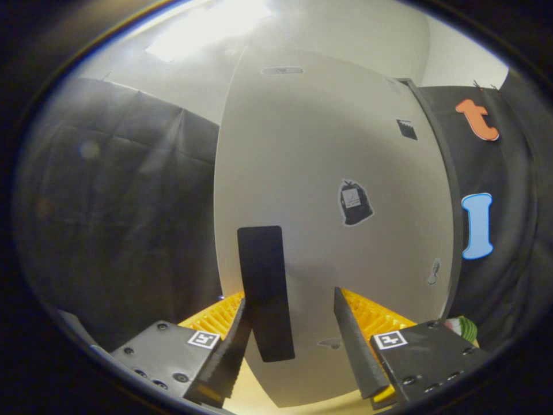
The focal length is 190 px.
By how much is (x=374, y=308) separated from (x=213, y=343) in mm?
103

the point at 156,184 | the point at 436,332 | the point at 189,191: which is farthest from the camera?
the point at 189,191

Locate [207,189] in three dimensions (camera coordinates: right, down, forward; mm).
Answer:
(-390, -114, 1005)

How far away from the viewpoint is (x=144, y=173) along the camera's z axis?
64.6cm

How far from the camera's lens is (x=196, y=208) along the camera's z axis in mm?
923

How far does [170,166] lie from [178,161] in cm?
6.4

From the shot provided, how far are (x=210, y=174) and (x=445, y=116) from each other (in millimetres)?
1231

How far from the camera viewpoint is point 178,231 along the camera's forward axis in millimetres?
807

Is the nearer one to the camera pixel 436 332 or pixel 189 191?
pixel 436 332

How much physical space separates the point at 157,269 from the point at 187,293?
0.22m

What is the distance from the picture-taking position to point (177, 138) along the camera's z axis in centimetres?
80.8

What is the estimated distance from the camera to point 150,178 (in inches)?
26.67

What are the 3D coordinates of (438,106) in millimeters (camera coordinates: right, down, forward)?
(653, -514, 454)

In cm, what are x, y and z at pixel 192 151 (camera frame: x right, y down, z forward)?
(-46.0, -34.2, 91.1)

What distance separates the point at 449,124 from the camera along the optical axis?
0.45 metres

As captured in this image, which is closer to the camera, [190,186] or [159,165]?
[159,165]

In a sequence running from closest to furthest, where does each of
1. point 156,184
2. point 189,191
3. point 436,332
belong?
point 436,332, point 156,184, point 189,191

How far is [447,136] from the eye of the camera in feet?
1.51

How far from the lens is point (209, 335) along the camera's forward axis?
0.227 ft

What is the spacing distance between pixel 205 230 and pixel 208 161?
1.461ft

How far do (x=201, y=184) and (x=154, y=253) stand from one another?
1.584ft

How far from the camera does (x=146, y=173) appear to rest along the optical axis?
2.160ft

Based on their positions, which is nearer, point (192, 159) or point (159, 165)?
point (159, 165)
